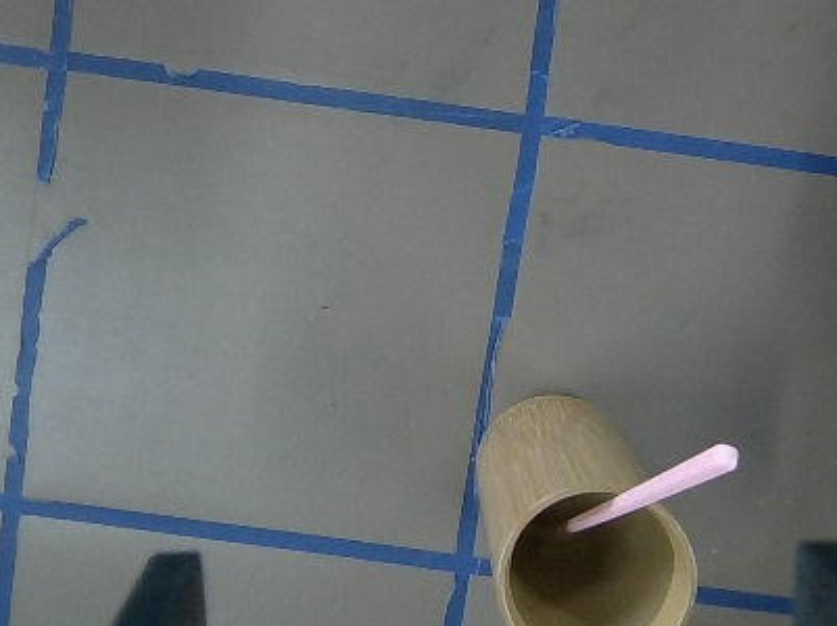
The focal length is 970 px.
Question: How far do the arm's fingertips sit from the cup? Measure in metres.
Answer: 0.311 m

